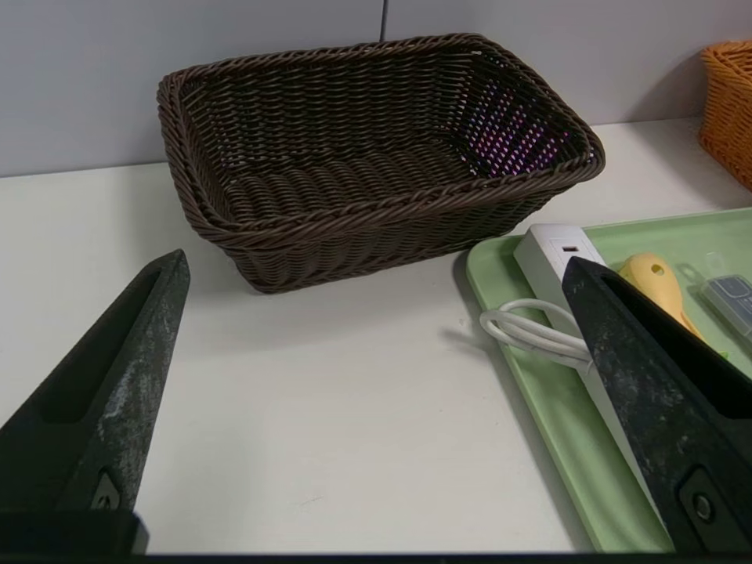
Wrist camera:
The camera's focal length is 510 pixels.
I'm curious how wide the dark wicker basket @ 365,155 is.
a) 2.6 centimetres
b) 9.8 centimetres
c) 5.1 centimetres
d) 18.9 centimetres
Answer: d) 18.9 centimetres
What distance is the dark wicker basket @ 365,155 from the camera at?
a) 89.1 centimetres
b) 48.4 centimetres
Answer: b) 48.4 centimetres
